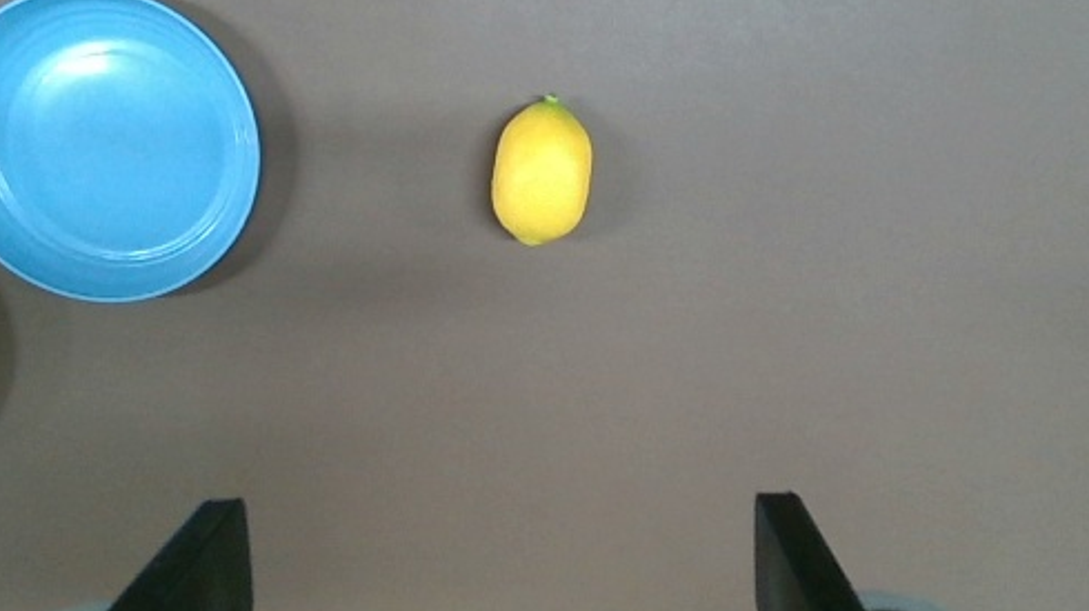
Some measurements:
If the robot picked up the lemon, would it need to carry it left or right to reach the blue plate @ x=98, y=141?
Left
Is the gripper opening of 1 inch wide enough to fit around the lemon? Write 1 for yes and 0 for no.
0
